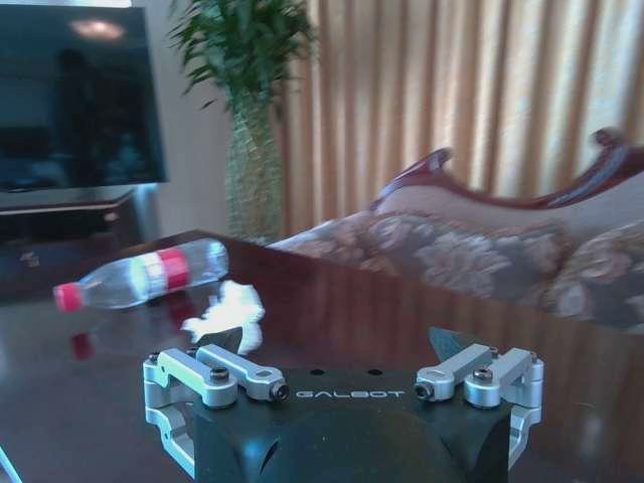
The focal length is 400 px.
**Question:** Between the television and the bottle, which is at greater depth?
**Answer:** television

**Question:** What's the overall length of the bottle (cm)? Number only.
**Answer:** 21

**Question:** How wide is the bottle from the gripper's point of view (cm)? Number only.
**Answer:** 6

